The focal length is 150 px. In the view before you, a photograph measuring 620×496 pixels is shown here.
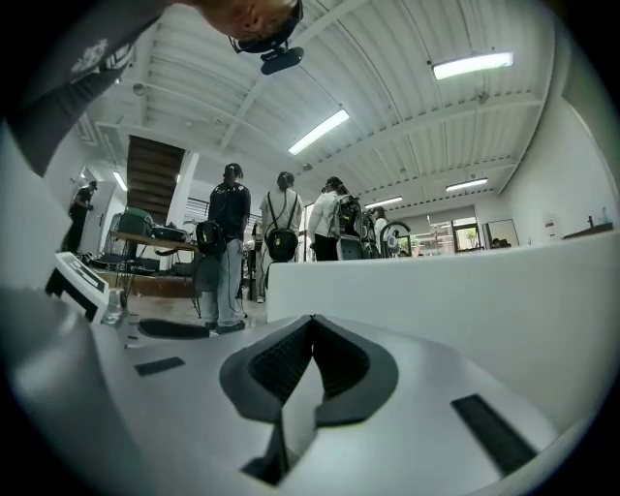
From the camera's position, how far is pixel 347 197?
1.342 meters

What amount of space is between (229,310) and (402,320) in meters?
1.281

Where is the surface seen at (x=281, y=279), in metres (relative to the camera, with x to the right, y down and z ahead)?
(-0.065, 0.078, 0.316)

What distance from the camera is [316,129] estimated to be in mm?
1965

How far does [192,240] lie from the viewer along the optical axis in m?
1.408

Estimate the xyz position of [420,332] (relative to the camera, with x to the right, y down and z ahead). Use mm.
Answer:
(126, 101, 129)

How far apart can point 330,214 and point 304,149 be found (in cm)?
229.6

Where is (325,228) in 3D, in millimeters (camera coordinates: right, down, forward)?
(136, -153, 1388)

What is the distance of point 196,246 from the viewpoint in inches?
51.11

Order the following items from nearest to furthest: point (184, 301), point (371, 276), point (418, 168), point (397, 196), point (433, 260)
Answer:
point (433, 260), point (371, 276), point (184, 301), point (418, 168), point (397, 196)

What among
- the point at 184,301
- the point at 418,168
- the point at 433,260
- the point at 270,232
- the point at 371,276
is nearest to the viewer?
the point at 433,260

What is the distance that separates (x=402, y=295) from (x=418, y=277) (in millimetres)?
28

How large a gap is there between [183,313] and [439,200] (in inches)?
259.66

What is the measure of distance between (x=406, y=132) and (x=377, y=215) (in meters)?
1.595

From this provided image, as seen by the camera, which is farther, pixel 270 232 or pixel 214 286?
pixel 270 232

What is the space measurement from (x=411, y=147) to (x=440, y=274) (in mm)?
3639

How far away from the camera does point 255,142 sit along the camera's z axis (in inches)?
101.33

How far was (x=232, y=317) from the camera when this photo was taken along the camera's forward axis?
1066mm

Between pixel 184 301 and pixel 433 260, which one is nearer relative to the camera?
pixel 433 260

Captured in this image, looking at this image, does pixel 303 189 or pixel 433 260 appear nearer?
pixel 433 260

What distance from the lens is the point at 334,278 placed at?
0.222 meters

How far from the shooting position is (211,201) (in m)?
1.206

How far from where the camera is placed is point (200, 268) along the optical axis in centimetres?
103.7
